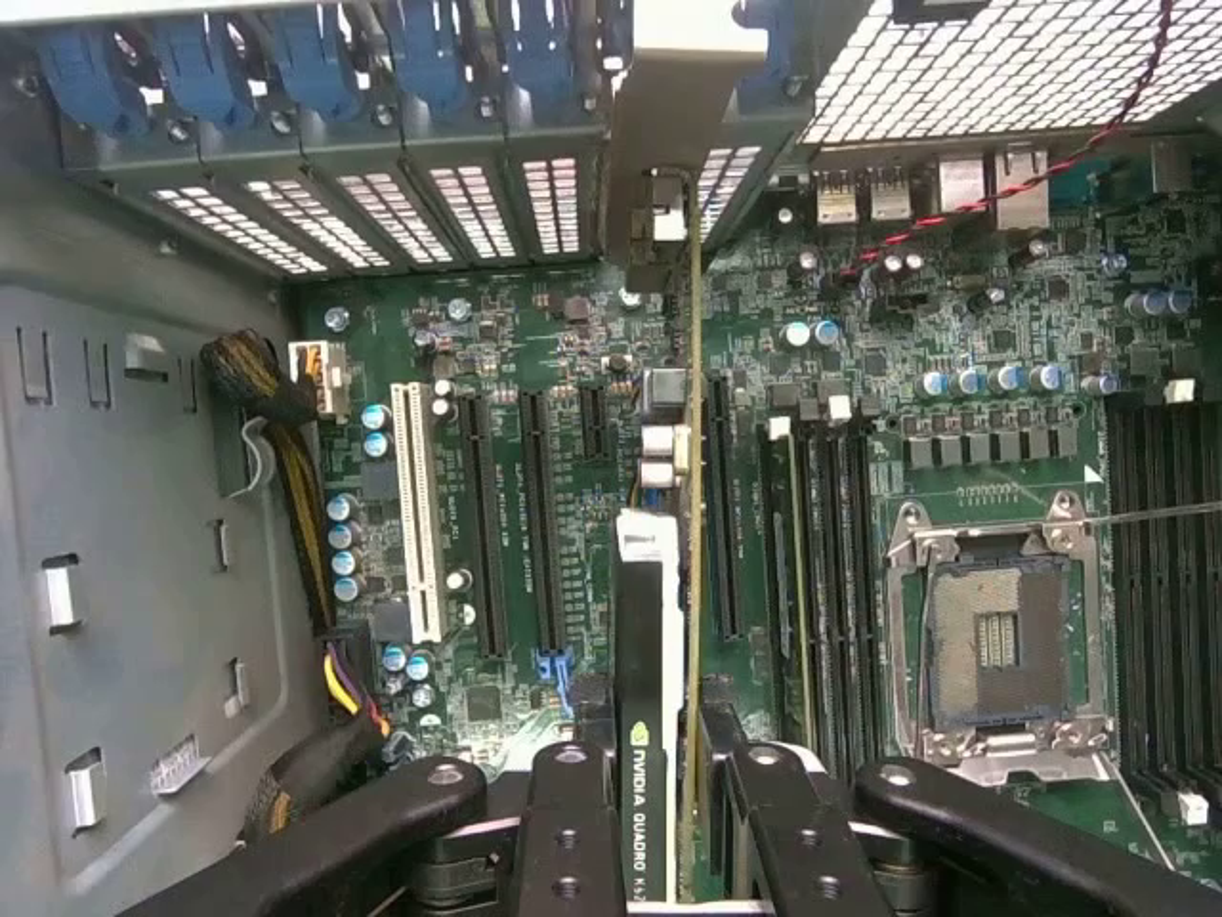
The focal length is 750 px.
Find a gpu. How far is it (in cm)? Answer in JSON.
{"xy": [650, 709], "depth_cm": 13.3}
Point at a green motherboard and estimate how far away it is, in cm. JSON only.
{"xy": [917, 383], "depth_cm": 25.8}
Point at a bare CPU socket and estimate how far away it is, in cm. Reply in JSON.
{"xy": [993, 640], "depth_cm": 26.6}
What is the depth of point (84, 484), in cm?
14.8
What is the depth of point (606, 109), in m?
0.15
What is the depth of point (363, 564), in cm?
25.8
